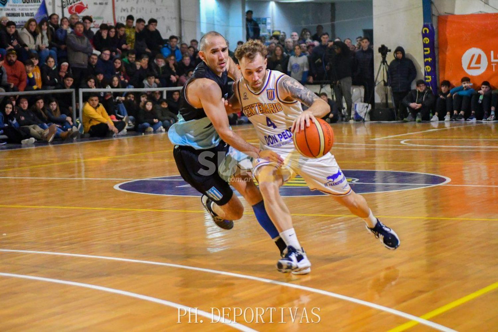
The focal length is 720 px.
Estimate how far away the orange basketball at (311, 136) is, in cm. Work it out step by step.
Edges: (292, 138), (334, 138)
True span ~ 27.3 cm
Apparent span = 334 - 292 = 42 px
Distance = focal length * true span / apparent span = 720 * 27.3 / 42 = 468.0 cm
